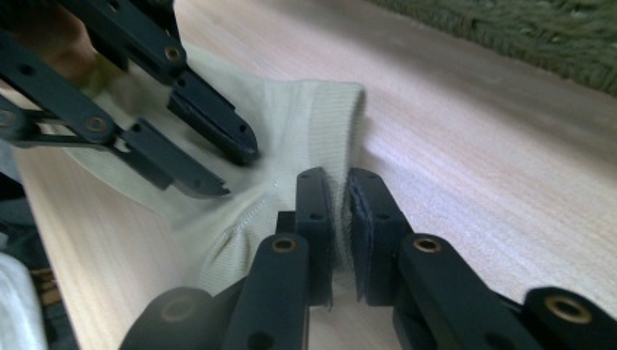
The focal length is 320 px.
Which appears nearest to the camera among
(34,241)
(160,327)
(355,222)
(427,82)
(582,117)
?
(160,327)

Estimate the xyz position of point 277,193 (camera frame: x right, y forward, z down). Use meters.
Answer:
(-0.010, 0.109, 0.007)

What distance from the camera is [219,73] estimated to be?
162mm

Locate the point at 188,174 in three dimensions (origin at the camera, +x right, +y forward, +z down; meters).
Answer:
(-0.042, 0.112, 0.000)

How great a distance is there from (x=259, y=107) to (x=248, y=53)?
0.051 metres

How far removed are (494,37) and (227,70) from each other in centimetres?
12.0

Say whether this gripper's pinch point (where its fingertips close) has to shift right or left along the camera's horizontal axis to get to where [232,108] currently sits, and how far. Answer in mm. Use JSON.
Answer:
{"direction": "left", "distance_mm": 39}

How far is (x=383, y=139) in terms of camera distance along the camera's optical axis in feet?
0.409

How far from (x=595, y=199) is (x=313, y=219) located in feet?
0.291

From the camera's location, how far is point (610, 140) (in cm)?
9.9

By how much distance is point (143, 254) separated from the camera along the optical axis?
0.462 feet

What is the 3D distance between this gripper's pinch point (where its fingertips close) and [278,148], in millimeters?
26

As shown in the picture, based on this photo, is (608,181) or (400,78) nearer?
(608,181)

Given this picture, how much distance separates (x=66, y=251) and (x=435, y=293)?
0.177 metres

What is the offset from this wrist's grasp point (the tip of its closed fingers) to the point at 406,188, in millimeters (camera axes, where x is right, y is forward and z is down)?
(27, 2, -1)

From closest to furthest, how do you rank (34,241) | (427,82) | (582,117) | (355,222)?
(355,222) → (582,117) → (427,82) → (34,241)

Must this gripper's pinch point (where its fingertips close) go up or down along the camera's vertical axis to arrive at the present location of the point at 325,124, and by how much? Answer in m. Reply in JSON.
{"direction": "up", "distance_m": 0.022}

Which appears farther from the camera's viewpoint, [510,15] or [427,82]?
[427,82]

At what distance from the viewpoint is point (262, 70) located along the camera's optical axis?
160 millimetres

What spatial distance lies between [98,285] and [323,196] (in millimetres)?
125

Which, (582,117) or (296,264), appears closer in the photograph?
(296,264)

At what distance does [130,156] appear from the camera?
0.362 feet

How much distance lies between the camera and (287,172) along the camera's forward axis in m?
0.108

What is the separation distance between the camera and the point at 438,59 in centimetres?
13.0

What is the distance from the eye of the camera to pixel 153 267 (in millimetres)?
136

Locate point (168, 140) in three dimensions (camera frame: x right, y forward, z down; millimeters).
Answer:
(-49, 111, -12)

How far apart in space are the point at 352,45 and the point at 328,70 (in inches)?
0.66
